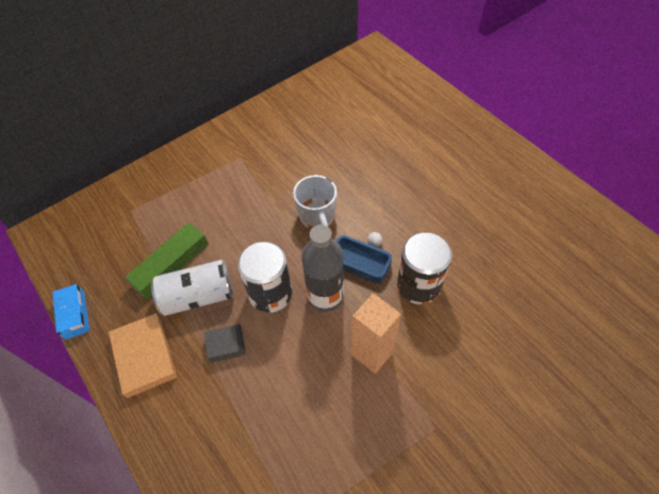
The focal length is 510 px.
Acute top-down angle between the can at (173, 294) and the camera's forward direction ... 77°
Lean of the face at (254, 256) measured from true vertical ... 90°
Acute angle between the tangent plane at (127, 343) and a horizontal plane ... 0°
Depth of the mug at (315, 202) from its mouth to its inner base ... 6.8 centimeters
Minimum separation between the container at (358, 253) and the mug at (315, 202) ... 1.3 centimeters
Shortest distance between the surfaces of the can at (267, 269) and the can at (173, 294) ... 2.1 centimeters
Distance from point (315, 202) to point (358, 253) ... 13.8 centimeters
